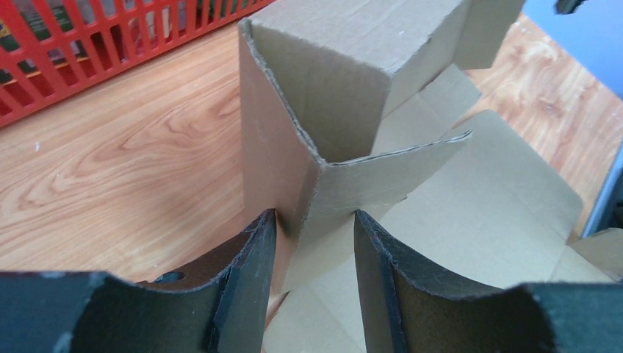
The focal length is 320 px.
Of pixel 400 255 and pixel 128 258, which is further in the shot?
pixel 128 258

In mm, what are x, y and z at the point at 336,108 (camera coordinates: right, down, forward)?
(7, -26, 115)

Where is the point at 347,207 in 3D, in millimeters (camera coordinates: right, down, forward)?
(13, 12, 135)

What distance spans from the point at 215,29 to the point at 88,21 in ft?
0.45

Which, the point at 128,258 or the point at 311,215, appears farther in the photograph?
the point at 128,258

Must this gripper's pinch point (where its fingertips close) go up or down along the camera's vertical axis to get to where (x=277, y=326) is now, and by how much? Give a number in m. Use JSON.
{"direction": "down", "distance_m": 0.093}

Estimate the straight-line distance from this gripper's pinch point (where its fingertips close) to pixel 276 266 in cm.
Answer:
5.9

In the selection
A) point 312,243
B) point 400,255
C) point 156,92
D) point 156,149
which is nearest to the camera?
point 400,255

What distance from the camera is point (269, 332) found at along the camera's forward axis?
0.771 ft

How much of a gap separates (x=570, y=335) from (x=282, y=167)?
4.16 inches

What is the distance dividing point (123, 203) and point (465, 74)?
16.82 inches

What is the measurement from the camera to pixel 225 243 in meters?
0.10

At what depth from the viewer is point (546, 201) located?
14.60 inches

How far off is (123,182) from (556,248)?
0.44 m

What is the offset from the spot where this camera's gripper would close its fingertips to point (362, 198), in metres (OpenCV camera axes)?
(0.020, -0.009, -0.017)

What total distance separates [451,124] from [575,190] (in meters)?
0.19

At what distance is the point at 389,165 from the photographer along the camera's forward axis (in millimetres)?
115

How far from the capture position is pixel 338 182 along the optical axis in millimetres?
109

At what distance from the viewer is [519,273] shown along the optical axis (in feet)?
1.05

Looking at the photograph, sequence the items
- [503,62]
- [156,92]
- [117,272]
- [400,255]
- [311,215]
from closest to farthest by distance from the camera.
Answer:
[400,255]
[311,215]
[117,272]
[156,92]
[503,62]

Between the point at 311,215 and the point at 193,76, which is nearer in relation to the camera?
the point at 311,215

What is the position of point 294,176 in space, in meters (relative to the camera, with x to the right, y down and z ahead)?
(-0.008, -0.001, 0.117)

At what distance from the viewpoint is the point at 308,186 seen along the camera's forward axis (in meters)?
0.11

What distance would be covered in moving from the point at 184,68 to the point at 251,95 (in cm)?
21.4

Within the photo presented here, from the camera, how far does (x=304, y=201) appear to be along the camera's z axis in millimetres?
118

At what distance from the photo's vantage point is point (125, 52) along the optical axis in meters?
0.26

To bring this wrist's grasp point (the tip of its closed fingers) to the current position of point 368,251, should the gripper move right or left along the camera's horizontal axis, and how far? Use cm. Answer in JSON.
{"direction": "right", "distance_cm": 1.9}
